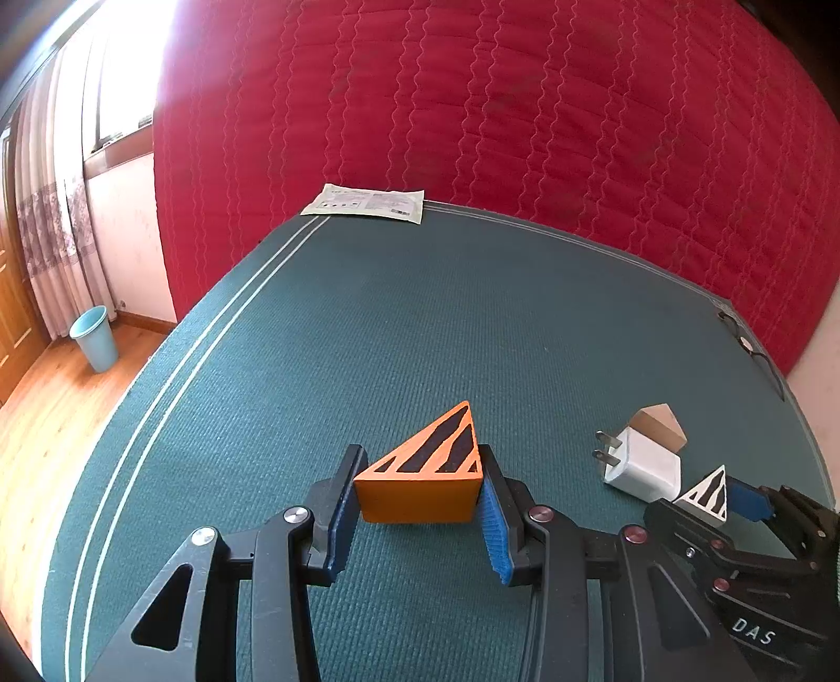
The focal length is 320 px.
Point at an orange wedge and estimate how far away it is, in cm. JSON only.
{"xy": [420, 490], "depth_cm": 9.8}
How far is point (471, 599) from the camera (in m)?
0.102
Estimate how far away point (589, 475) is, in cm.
14.8
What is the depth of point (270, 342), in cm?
18.8
